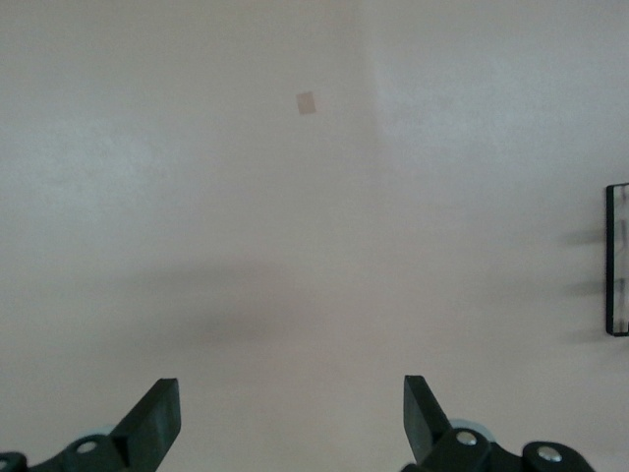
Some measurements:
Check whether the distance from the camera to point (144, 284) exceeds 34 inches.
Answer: No
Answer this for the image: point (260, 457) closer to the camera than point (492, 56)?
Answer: No
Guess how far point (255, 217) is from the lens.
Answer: Approximately 22.2 inches
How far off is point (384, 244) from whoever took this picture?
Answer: Approximately 22.2 inches
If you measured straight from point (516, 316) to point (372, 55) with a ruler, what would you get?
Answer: Approximately 17.2 inches
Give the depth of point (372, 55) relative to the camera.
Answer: Approximately 20.8 inches
